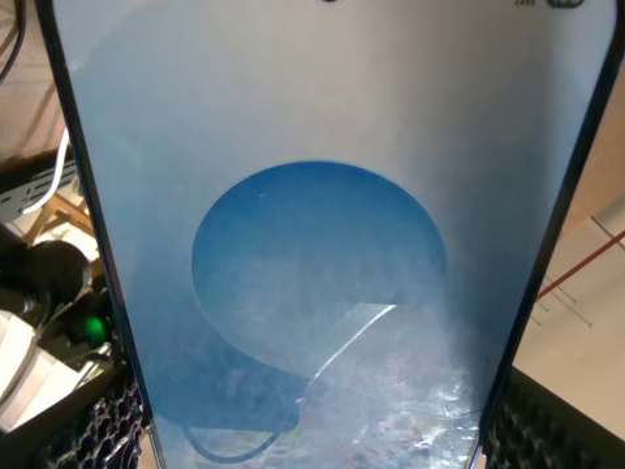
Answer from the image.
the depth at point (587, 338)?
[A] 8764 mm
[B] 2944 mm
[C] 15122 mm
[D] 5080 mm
[B] 2944 mm
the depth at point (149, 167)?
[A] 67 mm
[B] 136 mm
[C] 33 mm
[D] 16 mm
[A] 67 mm
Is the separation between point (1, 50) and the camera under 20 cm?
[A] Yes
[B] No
[B] No
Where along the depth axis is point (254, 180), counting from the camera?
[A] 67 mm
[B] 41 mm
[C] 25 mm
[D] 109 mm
[A] 67 mm
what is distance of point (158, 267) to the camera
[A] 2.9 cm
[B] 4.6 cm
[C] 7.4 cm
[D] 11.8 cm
[C] 7.4 cm
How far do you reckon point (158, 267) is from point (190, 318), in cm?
1.2 cm
